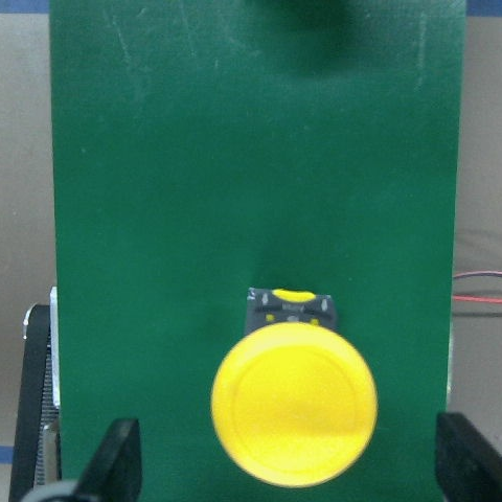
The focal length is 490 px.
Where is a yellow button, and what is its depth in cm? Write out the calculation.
Pixel: (295, 406)
Edges: (236, 346), (352, 463)
Size in pixels = sqrt((352 - 236)^2 + (463 - 346)^2) = 165 px
Real size: about 4.7 cm
Distance from the camera = focal length * real size / size in pixels = 490 * 4.7 / 165 = 14.0 cm
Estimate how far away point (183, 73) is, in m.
0.175
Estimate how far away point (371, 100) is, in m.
0.173
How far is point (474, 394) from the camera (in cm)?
25.6
